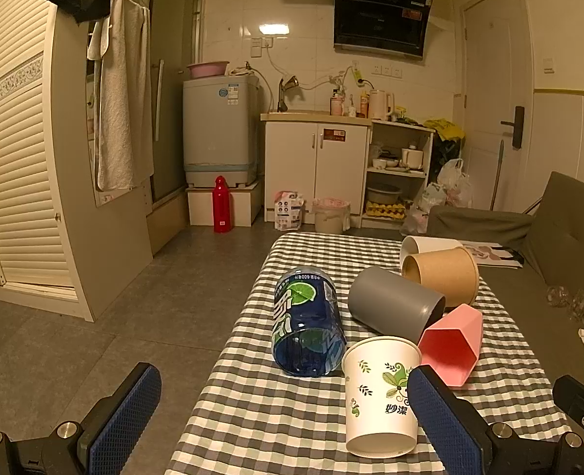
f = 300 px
Estimate the distance from the camera to the pink faceted cup at (452,349). [centimeters] Round it. Don't use digits. Twenty-seven centimetres.
How far into the scene is the checked table at (294,459), counting from the camera (centimeters)? Round it. Don't use digits. Eighteen centimetres.
Please report the distance between the lens and the spot at (339,425). [centimeters] Round it. Don't use digits. Twenty-one centimetres.
What depth does the camera see the blue plastic bottle at (306,322) at (centimeters)? Round it. Don't use digits. Twenty-five centimetres.
am i right that the grey cup at (394,300) is further from camera than the brown paper cup at (443,274)
Return a boolean. False
